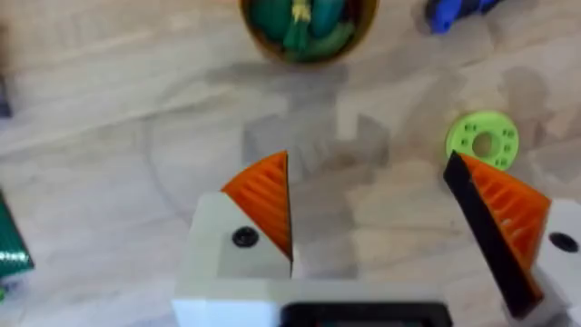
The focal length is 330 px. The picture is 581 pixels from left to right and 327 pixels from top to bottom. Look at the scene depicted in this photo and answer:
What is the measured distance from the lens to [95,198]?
417 mm

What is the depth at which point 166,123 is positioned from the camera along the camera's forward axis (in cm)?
41.4

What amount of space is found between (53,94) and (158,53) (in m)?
0.14

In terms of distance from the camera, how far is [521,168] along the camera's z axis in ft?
1.42

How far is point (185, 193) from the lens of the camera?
42.2 centimetres

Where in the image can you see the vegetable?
(300,22)

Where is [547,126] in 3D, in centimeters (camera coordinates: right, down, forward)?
(34.0, -5.2, 43.2)

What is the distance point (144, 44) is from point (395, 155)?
1.138 feet

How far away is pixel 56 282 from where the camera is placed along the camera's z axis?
0.42 m

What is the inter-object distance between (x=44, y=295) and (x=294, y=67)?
434 millimetres

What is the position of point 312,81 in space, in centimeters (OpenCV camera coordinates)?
(3.1, -10.8, 41.7)

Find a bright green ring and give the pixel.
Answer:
[482, 141]

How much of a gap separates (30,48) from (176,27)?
17.4 cm

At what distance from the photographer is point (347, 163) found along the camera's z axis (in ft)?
1.41

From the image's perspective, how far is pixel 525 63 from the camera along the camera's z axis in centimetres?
42.7

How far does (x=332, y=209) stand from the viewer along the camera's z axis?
1.423 feet
